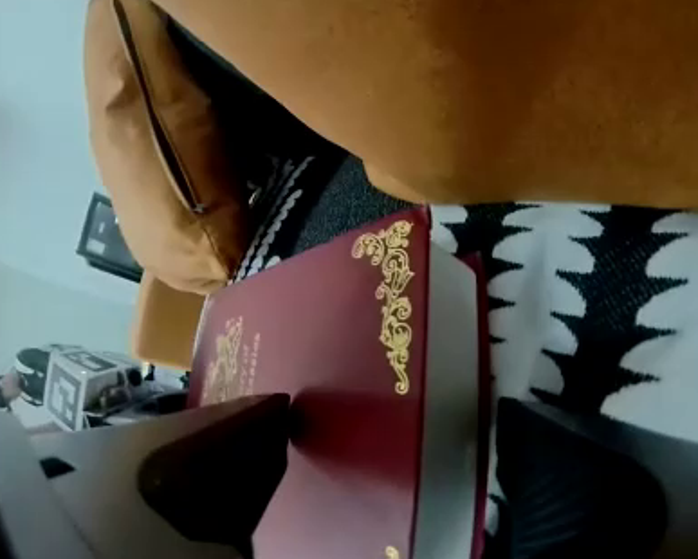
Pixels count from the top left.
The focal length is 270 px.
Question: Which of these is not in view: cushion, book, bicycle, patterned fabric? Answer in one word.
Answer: Bicycle

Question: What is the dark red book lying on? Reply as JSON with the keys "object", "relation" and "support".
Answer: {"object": "dark red book", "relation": "on", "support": "black and white patterned fabric"}

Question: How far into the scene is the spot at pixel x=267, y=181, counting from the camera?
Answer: 0.507 m.

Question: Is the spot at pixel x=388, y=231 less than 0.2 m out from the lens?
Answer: Yep.

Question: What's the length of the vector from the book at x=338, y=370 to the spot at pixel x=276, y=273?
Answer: 0.059 m.

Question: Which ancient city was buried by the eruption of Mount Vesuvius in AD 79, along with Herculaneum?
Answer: Pompeii was buried along with Herculaneum by that eruption.

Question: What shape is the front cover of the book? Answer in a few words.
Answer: A flat rectangle

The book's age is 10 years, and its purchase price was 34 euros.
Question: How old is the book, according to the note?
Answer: The book is 10 years old.

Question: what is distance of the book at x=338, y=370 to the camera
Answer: 0.090 m.

